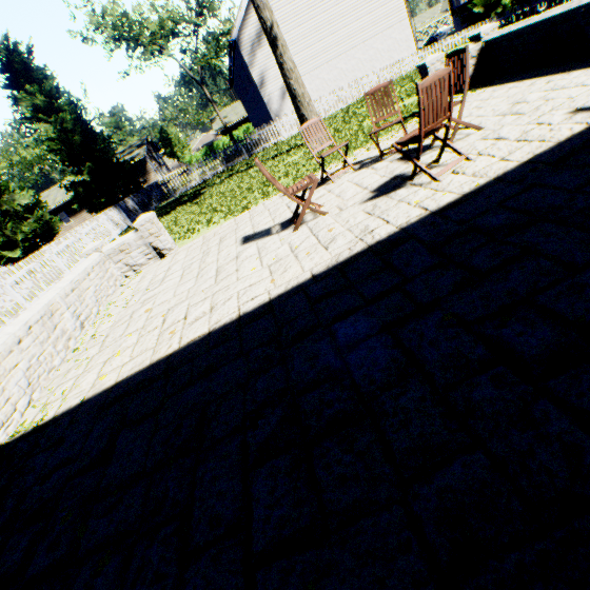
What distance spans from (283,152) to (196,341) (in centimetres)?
1334

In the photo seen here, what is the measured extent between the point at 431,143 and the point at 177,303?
4.74 metres

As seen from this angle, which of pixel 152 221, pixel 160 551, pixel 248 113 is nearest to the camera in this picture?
pixel 160 551

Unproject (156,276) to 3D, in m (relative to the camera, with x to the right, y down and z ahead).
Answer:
(-2.80, -0.38, 6.92)

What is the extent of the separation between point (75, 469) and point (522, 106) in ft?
23.1

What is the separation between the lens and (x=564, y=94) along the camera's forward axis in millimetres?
4547

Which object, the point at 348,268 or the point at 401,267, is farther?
the point at 348,268

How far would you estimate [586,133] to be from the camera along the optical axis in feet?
11.0

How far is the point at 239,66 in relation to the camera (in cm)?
2374

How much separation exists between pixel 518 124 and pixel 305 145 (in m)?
10.0

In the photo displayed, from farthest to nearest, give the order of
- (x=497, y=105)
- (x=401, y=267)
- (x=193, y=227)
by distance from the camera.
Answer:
(x=193, y=227), (x=497, y=105), (x=401, y=267)

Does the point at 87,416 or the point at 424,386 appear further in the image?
the point at 87,416

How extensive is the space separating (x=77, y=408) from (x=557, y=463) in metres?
4.17

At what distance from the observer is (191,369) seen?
324cm

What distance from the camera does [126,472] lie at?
2.48m

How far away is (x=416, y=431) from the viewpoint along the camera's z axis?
1.68 m

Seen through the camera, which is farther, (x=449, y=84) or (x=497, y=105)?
(x=497, y=105)

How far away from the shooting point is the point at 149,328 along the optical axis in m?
4.68

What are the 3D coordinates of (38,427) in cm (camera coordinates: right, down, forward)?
(-279, 144, 378)

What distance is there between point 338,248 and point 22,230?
26872 millimetres

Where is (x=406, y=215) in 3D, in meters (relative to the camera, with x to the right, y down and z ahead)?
(1.26, -0.90, 3.77)

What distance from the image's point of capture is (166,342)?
13.1ft

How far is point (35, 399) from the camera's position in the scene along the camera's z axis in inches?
176
